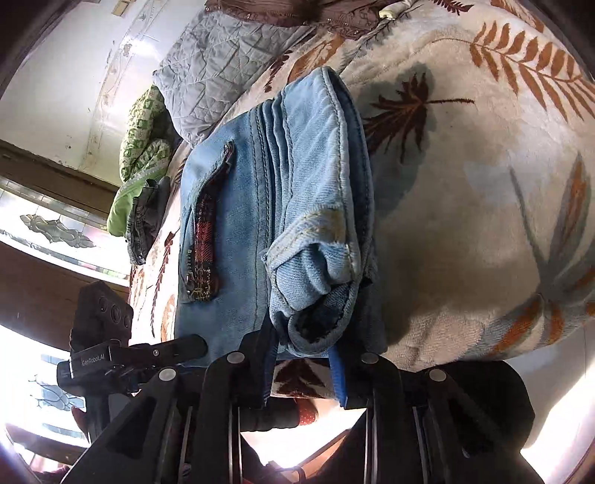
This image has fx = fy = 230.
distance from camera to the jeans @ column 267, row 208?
Approx. 14 cm.

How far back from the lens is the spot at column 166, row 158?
Approx. 66 cm.

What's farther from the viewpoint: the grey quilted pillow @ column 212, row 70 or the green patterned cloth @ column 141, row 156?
The green patterned cloth.

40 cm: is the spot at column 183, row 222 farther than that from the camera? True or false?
False.

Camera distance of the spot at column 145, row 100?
Approx. 53 cm.

